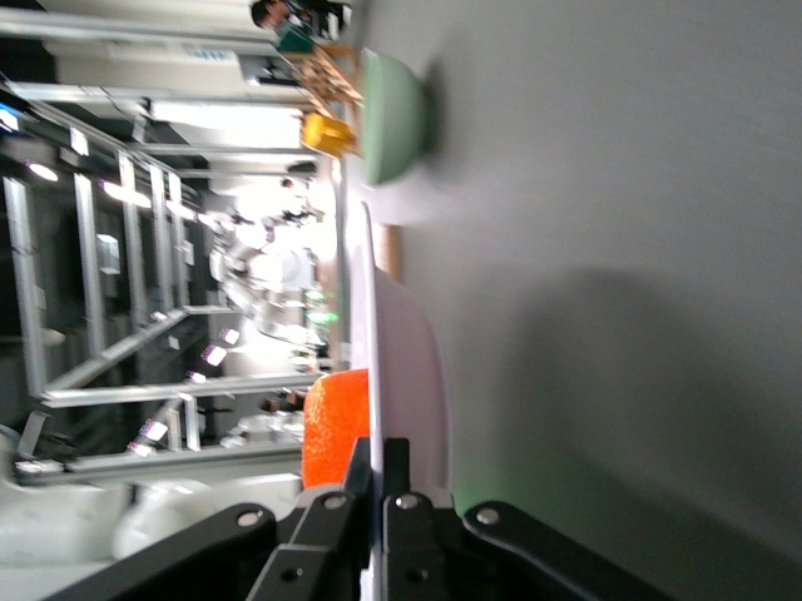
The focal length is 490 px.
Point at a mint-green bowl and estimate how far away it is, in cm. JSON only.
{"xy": [394, 94], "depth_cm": 44.2}
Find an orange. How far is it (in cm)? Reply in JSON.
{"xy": [335, 406], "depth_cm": 19.9}
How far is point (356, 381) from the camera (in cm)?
20.5
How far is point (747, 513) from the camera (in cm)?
14.3
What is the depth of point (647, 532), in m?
0.18
